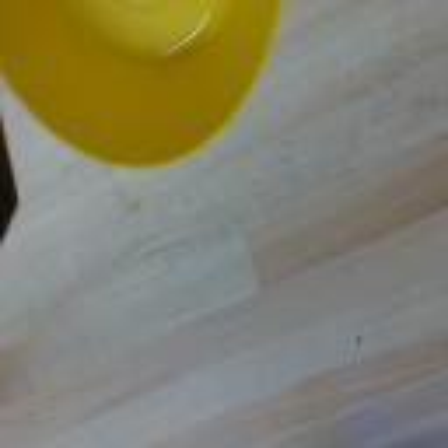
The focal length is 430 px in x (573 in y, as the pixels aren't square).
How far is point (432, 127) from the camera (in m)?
0.230
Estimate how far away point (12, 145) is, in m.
0.227
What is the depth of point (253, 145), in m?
0.231
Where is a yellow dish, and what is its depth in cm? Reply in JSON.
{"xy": [127, 82], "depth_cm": 20.2}
